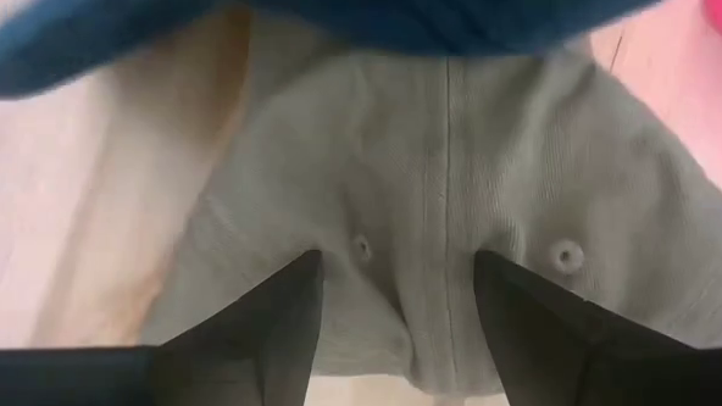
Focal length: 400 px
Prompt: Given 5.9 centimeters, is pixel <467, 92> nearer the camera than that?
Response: no

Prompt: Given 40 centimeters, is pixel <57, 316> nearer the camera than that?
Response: yes

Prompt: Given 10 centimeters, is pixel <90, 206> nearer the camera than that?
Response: no

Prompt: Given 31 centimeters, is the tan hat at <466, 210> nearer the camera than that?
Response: yes

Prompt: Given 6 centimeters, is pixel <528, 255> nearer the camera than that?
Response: no

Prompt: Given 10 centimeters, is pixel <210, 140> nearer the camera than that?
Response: no

